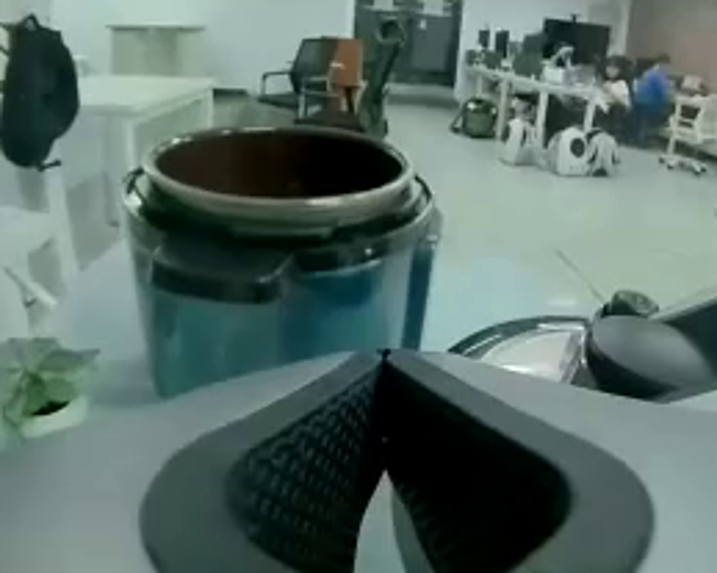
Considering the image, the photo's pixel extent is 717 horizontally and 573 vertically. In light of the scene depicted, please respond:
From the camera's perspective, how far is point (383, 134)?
2.637 m

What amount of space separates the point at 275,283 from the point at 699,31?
6216mm

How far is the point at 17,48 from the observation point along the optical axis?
0.511 metres

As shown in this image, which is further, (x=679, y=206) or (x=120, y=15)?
(x=120, y=15)

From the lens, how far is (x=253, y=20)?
3.604 meters

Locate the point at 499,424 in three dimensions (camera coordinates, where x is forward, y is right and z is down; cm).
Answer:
(7.8, 2.5, 2.6)

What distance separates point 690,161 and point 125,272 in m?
5.141

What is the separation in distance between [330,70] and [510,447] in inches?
156.17

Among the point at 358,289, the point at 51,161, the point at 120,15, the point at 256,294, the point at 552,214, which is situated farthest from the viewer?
the point at 120,15

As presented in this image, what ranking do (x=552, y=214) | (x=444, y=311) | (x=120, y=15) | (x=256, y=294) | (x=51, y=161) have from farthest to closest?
(x=120, y=15)
(x=552, y=214)
(x=51, y=161)
(x=444, y=311)
(x=256, y=294)

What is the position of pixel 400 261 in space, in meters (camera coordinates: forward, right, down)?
(0.291, 0.028, -0.016)

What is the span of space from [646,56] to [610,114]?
5.624 ft

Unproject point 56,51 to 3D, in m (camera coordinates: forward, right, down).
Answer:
(0.553, -0.533, -0.362)

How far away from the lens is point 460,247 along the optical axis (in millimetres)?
2178

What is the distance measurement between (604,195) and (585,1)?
2992mm

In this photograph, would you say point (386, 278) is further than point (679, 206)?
No

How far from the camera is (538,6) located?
155.07 inches

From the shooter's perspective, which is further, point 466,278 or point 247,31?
point 247,31

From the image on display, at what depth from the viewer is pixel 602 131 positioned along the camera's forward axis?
321.7 cm

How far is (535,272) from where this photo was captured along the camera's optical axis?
1.987 meters

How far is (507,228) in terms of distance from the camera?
2.408 m

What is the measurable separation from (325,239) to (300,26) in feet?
14.198

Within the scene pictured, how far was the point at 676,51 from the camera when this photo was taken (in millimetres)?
3976
